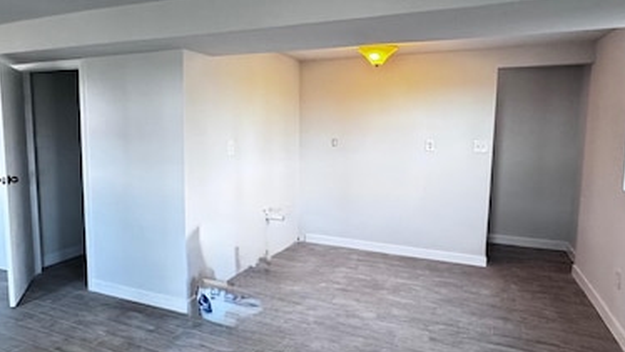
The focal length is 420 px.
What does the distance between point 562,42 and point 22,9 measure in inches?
185

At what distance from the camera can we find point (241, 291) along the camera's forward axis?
366cm

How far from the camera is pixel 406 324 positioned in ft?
11.1

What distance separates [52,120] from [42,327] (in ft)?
7.64

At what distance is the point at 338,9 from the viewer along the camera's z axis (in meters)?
2.32

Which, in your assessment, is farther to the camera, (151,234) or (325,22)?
(151,234)

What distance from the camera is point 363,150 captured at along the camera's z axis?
17.0 feet

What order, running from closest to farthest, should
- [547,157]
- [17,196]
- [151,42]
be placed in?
[151,42]
[17,196]
[547,157]

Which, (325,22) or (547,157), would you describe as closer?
(325,22)

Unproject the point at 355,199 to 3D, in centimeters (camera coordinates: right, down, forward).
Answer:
(48, 28, 529)

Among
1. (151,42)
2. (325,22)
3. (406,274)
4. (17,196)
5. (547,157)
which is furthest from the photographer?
(547,157)

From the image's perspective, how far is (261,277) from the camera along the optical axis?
4.21 m

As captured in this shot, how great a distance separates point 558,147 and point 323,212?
292cm

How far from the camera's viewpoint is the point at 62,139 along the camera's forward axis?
4.45 meters

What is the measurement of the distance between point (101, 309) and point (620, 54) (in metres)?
4.62

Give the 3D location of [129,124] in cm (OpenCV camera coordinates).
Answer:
(-155, -44, 340)

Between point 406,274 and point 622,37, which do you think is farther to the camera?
point 406,274

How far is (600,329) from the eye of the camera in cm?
341

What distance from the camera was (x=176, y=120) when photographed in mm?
3243

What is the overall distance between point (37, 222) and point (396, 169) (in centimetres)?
399

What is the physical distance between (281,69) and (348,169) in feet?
4.81

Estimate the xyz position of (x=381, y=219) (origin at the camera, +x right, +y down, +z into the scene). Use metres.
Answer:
(0.79, 0.51, 5.20)

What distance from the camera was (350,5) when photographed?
7.55 feet
